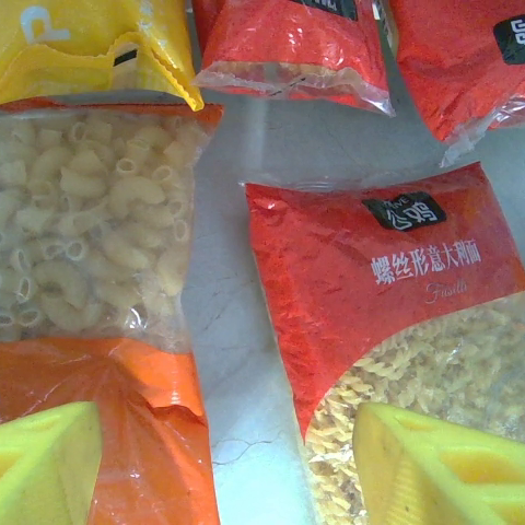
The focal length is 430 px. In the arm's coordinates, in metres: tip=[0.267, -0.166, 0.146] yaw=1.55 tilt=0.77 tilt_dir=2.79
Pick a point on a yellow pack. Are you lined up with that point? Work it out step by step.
Yellow pack: pixel (45, 48)
Going straight down, the gripper lands at: (158, 404)
Offset right in the picture ~ -0.050 m
Offset up in the picture ~ 0.115 m
Picture right, in the arm's axes = (cos(yaw), sin(yaw)) = (cos(1.55), sin(1.55)) = (0.021, 1.000)
Picture up, in the arm's axes = (-sin(yaw), cos(yaw)) = (-1.000, 0.021)
Move = offset right * picture right + offset up * picture up = -0.050 * (0.021, 1.000) + 0.115 * (-1.000, 0.021) = (-0.116, -0.048) m
Goal = tip + move = (0.267, -0.166) + (-0.116, -0.048) = (0.151, -0.214) m
Length of the move = sqrt((-0.116)**2 + (-0.048)**2) = 0.126 m
Lined up (within 0.02 m)? 0.126 >= 0.02, so no
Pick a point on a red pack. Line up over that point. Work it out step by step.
Red pack: pixel (314, 51)
Going straight down, the gripper lands at: (158, 404)
Offset right in the picture ~ 0.043 m
Offset up in the picture ~ 0.129 m
Picture right, in the arm's axes = (cos(yaw), sin(yaw)) = (cos(1.55), sin(1.55)) = (0.021, 1.000)
Picture up, in the arm's axes = (-sin(yaw), cos(yaw)) = (-1.000, 0.021)
Move = offset right * picture right + offset up * picture up = 0.043 * (0.021, 1.000) + 0.129 * (-1.000, 0.021) = (-0.128, 0.046) m
Goal = tip + move = (0.267, -0.166) + (-0.128, 0.046) = (0.139, -0.120) m
Length of the move = sqrt((-0.128)**2 + 0.046**2) = 0.136 m
Lined up before moving (within 0.02 m)? 0.136 >= 0.02, so no
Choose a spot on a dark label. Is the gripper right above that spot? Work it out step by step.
Dark label: pixel (413, 210)
Going straight down, the gripper lands at: (158, 404)
Offset right in the picture ~ 0.131 m
Offset up in the picture ~ 0.097 m
Picture right, in the arm's axes = (cos(yaw), sin(yaw)) = (cos(1.55), sin(1.55)) = (0.021, 1.000)
Picture up, in the arm's axes = (-sin(yaw), cos(yaw)) = (-1.000, 0.021)
Move = offset right * picture right + offset up * picture up = 0.131 * (0.021, 1.000) + 0.097 * (-1.000, 0.021) = (-0.094, 0.133) m
Goal = tip + move = (0.267, -0.166) + (-0.094, 0.133) = (0.173, -0.033) m
Length of the move = sqrt((-0.094)**2 + 0.133**2) = 0.163 m
Lined up (within 0.02 m)? 0.163 >= 0.02, so no
